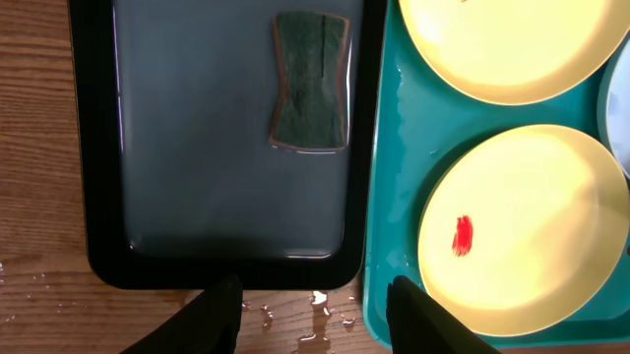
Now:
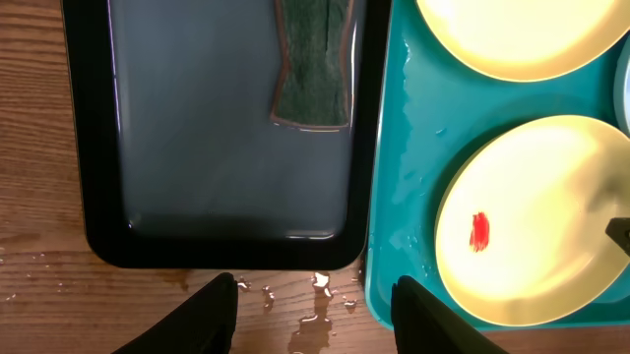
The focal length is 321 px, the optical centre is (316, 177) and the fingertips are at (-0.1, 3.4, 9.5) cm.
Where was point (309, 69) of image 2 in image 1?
[306, 95]
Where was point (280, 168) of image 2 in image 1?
[278, 189]
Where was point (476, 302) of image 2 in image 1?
[460, 309]
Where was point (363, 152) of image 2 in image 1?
[359, 173]
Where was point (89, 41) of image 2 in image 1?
[95, 68]
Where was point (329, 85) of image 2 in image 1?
[325, 109]
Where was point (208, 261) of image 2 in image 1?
[207, 280]
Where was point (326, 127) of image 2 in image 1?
[323, 149]
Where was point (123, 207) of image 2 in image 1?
[124, 225]
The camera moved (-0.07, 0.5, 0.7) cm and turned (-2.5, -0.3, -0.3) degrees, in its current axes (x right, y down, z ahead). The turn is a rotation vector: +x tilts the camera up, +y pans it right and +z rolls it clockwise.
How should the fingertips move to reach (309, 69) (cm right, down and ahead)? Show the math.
In image 1: (306, 95)
Lens distortion: small
With the camera's turn undone = (306, 95) rotated by (2.5, 0.3, 0.3) degrees = (308, 80)
Shift in y = 80 − 69 = 11 px
Pixels from centre = 80 − 177 = -97 px
Depth = (focal length × move down − pixels from centre × move ahead) ÷ shift = (321 × 0.5 − (-97) × 0.7) ÷ 11 = (160.5 − (-67.9)) ÷ 11 = 228.4 ÷ 11 = 20.8 cm
Right of the camera = (x − centre x) × depth ÷ focal length = (309 − 316) × 20.8 ÷ 321 = -0.5 cm
Down from the camera = (y − centre y) × depth ÷ focal length = (69 − 177) × 20.8 ÷ 321 = -7.0 cm
Offset = (right, down, depth) − fingertips = (-0.5, -7.0, 20.8) − (-0.1, 3.4, 9.5) = (-0.4, -10.4, 11.3) cm
If I closed now, would that point be between the fingertips? no
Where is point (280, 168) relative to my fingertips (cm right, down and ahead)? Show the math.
In image 1: (278, 189)
Lens distortion: small
With the camera's turn undone = (278, 189) rotated by (2.5, 0.3, 0.3) degrees = (280, 175)
Shift in y = 175 − 168 = 7 px, too small to triangulate
Depth by eye ≈ 24.4 cm
Right of the camera = (x − centre x) × depth ÷ focal length = (280 − 316) × 24.4 ÷ 321 = -2.7 cm
Down from the camera = (y − centre y) × depth ÷ focal length = (168 − 177) × 24.4 ÷ 321 = -0.7 cm
Offset = (right, down, depth) − fingertips = (-2.7, -0.7, 24.4) − (-0.1, 3.4, 9.5) = (-2.6, -4.1, 14.9) cm
If I closed now, would that point be between the fingertips? no
